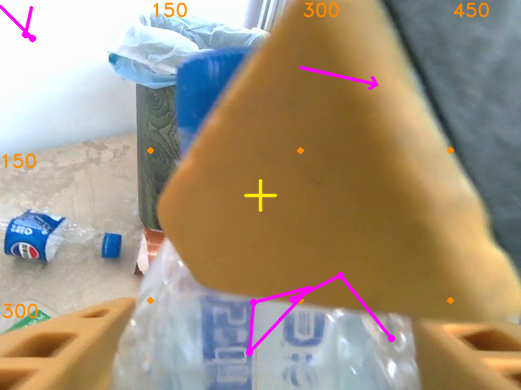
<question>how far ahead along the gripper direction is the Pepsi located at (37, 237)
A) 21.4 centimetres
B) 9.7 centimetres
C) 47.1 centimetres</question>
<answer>A) 21.4 centimetres</answer>
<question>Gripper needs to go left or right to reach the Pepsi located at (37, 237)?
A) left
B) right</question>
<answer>A) left</answer>
